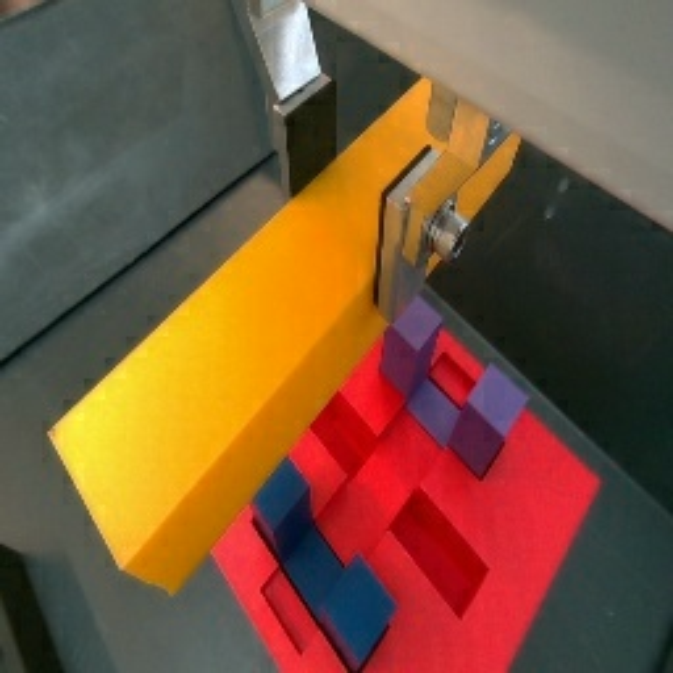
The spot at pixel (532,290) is 2.9 inches above the table.
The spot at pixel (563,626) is 0.0 inches above the table.
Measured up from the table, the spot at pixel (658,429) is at 2.1 inches.
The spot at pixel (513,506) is 2.1 inches above the table.
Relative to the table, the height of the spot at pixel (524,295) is 2.6 inches.
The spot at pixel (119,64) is 4.4 inches above the table.
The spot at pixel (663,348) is 4.1 inches above the table.
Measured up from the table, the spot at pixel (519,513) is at 2.1 inches.
